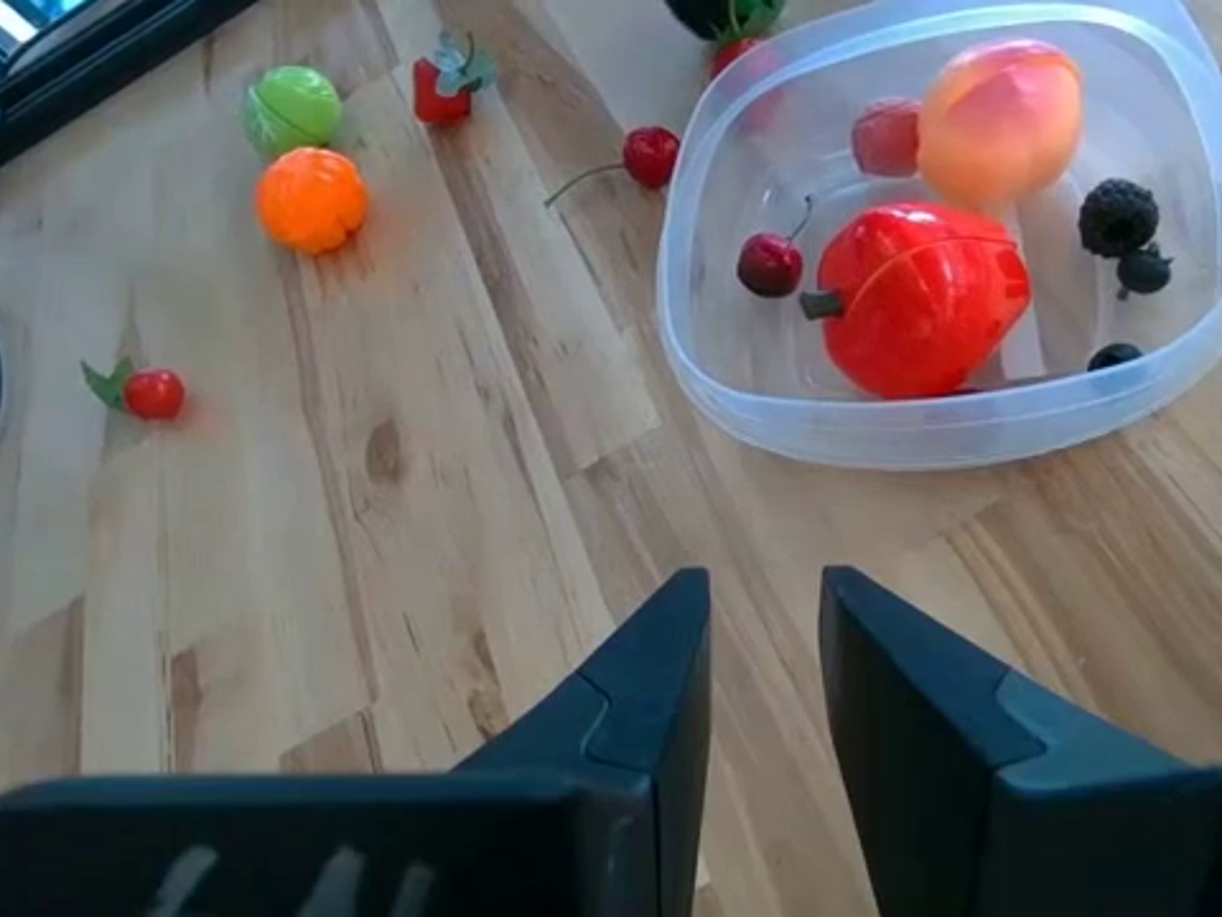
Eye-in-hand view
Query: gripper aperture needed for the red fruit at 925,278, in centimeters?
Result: about 6.2 cm
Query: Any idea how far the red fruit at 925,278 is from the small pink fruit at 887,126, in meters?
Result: about 0.101 m
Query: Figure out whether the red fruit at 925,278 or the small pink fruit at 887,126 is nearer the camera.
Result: the red fruit
